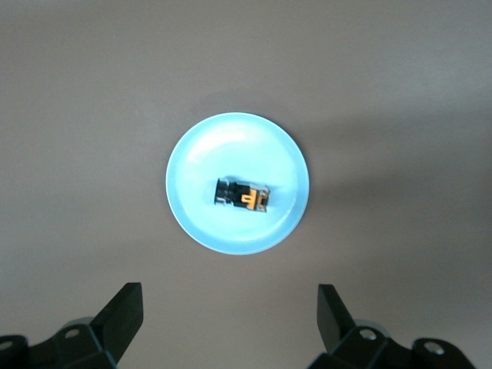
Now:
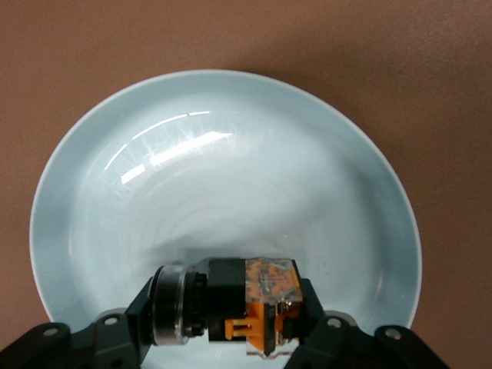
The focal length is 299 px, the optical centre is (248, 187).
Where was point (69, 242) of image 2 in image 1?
[180, 165]
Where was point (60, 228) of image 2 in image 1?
[179, 159]
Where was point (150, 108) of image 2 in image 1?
[226, 121]
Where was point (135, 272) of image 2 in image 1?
[203, 183]
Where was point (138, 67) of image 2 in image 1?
[223, 106]
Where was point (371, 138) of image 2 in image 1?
[300, 147]
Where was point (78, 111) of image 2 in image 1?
[195, 116]
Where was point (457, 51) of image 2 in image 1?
[331, 124]
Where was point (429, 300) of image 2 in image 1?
[313, 213]
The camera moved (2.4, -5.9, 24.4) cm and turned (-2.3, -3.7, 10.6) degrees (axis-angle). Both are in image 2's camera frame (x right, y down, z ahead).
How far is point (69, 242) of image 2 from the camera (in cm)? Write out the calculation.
In image 1: (180, 165)
Lens distortion: small
Corrected for the turn = (180, 165) rotated by (2.3, 3.7, -10.6) degrees = (196, 164)
Parallax in x = 196 - 69 = 127 px
Pixels from centre = 196 - 248 = -52 px
Depth = (focal length × move right - pixels from centre × move ahead) / parallax = (299 × 2.4 - (-52) × 24.4) / 127 = (717.6 - (-1268.8)) / 127 = 1986.4 / 127 = 15.6 cm
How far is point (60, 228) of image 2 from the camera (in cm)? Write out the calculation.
In image 1: (179, 159)
Lens distortion: small
Corrected for the turn = (179, 159) rotated by (2.3, 3.7, -10.6) degrees = (194, 159)
Parallax in x = 194 - 60 = 134 px
Pixels from centre = 194 - 248 = -54 px
Depth = (focal length × move right - pixels from centre × move ahead) / parallax = (299 × 2.4 - (-54) × 24.4) / 134 = (717.6 - (-1317.6)) / 134 = 2035.2 / 134 = 15.2 cm
